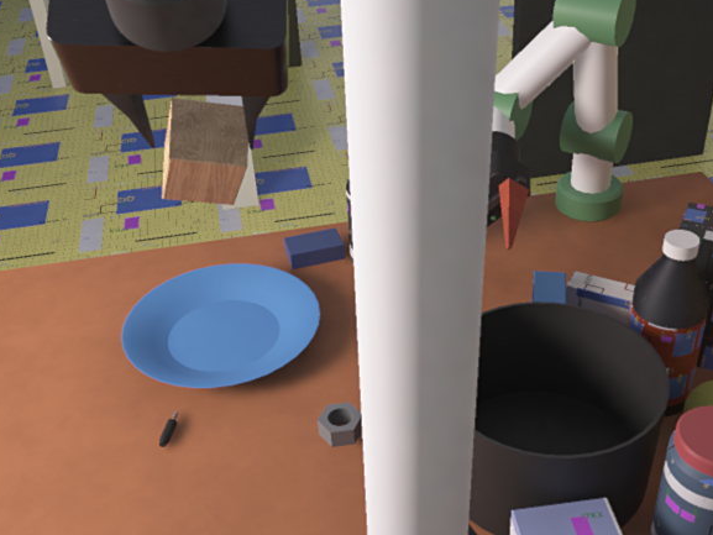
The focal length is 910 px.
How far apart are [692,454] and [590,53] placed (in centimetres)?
52.0

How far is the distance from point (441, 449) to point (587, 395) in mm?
476

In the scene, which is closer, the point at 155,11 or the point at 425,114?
the point at 425,114

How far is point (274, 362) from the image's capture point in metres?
0.962

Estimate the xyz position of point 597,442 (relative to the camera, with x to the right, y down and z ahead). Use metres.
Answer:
(0.230, 0.168, 0.859)

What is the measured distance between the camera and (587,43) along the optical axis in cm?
101.4

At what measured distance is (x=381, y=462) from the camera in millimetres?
479

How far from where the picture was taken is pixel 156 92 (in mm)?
576

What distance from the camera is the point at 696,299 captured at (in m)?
0.812

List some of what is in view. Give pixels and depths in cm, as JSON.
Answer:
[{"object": "block", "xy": [204, 152], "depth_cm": 68.0}, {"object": "pot", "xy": [562, 408], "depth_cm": 89.9}, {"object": "bottle", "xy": [674, 311], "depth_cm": 81.2}]

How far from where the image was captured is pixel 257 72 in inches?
21.86

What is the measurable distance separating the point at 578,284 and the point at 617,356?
0.414 feet

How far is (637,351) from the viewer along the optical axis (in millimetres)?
821

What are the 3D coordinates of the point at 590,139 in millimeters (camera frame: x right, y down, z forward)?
(289, -159, 1121)

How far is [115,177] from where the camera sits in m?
2.883

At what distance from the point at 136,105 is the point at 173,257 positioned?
21.66 inches
